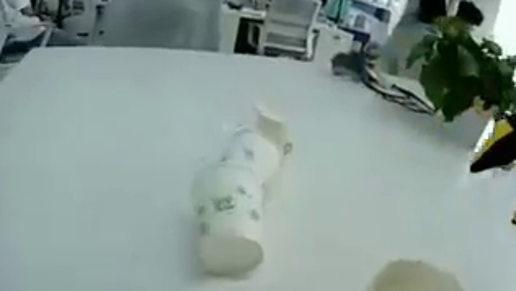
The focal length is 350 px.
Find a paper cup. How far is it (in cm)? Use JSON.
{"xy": [229, 193], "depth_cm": 30.1}
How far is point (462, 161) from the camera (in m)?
0.683
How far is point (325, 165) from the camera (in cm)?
52.3
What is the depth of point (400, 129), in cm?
76.7
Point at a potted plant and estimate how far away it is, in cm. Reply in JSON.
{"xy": [467, 79], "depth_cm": 69.7}
